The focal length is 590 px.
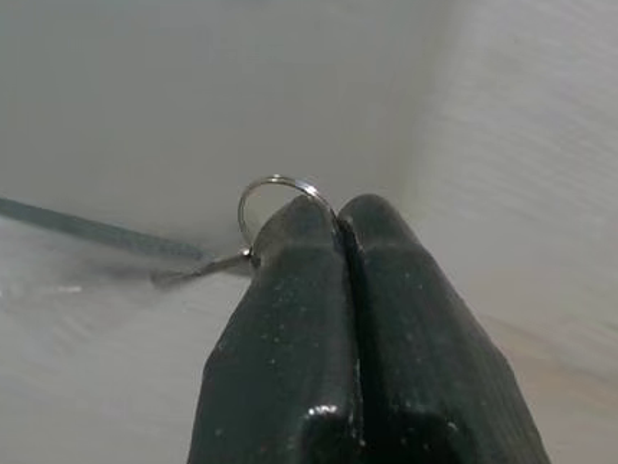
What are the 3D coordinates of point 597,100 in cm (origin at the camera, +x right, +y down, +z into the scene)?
(11.1, -5.1, 22.7)

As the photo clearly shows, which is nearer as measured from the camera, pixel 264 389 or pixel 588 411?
pixel 264 389

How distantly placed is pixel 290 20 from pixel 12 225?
158mm

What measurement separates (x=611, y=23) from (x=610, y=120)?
36mm

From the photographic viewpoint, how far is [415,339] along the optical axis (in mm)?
64

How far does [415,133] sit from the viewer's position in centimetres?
23.7

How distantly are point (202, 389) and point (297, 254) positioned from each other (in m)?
0.020

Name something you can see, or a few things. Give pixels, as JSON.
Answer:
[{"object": "thin metal key ring", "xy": [280, 186]}]

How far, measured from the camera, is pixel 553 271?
256 mm

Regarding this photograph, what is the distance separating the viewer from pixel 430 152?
239 mm

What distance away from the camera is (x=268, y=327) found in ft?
0.209

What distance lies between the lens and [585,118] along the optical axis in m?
0.230

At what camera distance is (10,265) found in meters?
0.276

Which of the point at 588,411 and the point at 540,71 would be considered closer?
the point at 540,71

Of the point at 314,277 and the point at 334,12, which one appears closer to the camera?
the point at 314,277

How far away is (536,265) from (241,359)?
8.67 inches

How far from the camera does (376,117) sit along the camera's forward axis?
235 mm

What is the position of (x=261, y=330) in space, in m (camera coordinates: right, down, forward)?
(-0.005, 0.010, 0.064)
